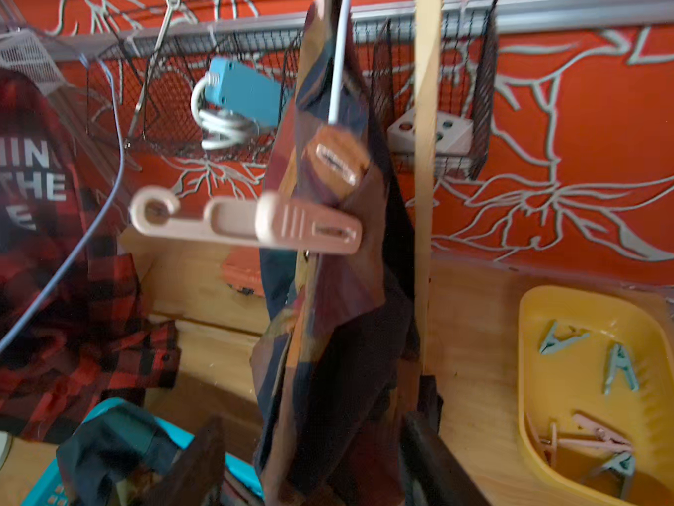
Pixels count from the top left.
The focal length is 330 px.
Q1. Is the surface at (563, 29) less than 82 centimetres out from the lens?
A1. Yes.

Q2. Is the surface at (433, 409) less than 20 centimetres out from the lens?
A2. No.

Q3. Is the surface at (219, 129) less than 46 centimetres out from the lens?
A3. Yes.

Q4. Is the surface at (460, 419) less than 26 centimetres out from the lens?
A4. No.

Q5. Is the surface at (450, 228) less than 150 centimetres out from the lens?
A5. Yes.

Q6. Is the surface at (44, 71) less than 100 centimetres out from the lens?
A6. Yes.

